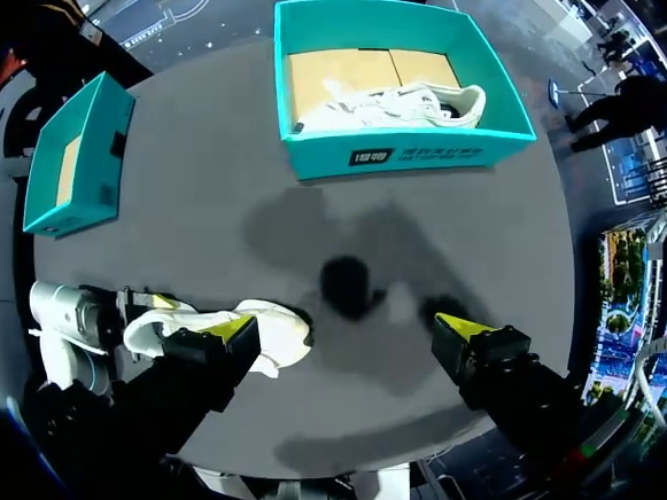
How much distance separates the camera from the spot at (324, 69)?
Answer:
Maybe 37.2 cm.
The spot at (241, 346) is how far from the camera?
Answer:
Roughly 9.4 cm.
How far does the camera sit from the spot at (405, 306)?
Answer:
It's about 37.1 cm away.
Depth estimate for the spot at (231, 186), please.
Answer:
Around 36.7 cm.
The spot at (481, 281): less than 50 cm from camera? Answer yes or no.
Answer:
yes
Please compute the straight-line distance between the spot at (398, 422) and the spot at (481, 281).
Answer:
I get 30.6 cm.
